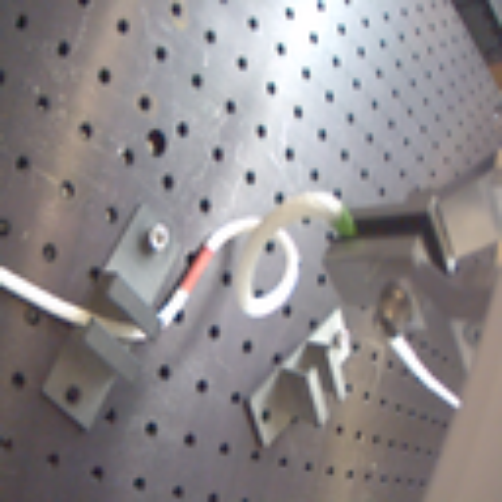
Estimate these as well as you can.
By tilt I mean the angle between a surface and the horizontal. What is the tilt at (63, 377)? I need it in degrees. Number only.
2

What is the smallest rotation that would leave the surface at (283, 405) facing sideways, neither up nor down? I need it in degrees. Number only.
87

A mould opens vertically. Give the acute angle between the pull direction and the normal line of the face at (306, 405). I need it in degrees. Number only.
90

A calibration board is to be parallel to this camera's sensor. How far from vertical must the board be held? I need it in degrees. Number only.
55

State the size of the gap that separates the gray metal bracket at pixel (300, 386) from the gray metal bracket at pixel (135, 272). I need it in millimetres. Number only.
77

